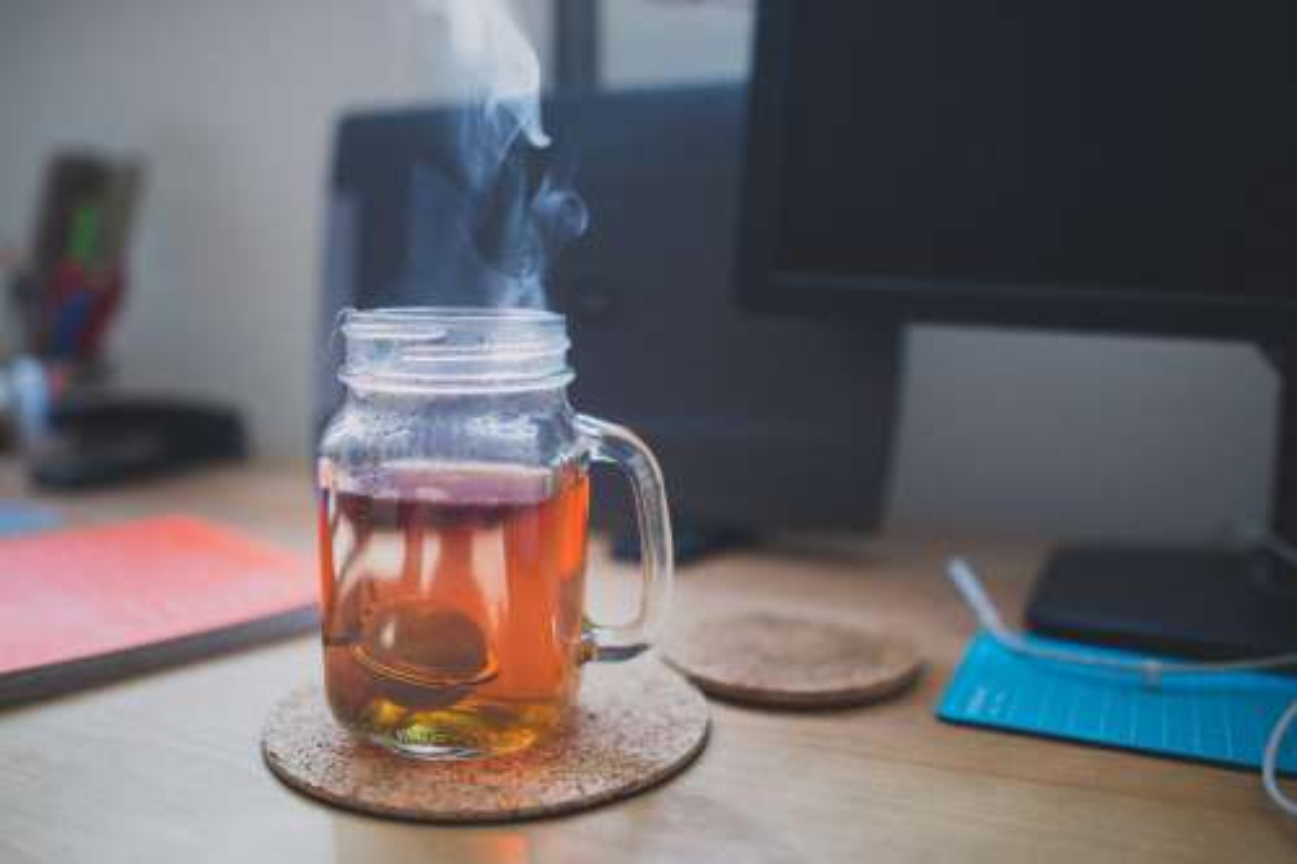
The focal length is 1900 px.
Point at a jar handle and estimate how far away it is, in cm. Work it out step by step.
Location: (649, 540)
Edges: (626, 429), (639, 652)
Span in the image = √((639 − 626)² + (652 − 429)²) = 223 px
Physical span ≈ 6.7 cm
Depth = focal length × physical span ÷ span in the image = 1900 × 6.7 ÷ 223 = 57.1 cm
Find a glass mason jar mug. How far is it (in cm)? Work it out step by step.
Location: (465, 533)
Edges: (465, 310), (470, 756)
Span in the image = √((470 − 465)² + (756 − 310)²) = 446 px
Physical span ≈ 13.1 cm
Depth = focal length × physical span ÷ span in the image = 1900 × 13.1 ÷ 446 = 55.8 cm
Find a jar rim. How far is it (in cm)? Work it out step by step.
Location: (455, 348)
Edges: (346, 346), (566, 348)
Span in the image = √((566 − 346)² + (348 − 346)²) = 220 px
Physical span ≈ 6.5 cm
Depth = focal length × physical span ÷ span in the image = 1900 × 6.5 ÷ 220 = 56.1 cm
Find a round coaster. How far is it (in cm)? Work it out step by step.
Location: (512, 784)
Edges: (278, 774), (704, 732)
Span in the image = √((704 − 278)² + (774 − 732)²) = 428 px
Physical span ≈ 12.3 cm
Depth = focal length × physical span ÷ span in the image = 1900 × 12.3 ÷ 428 = 54.6 cm
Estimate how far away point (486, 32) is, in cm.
70.8
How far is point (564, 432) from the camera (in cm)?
57.4
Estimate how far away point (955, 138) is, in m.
0.72
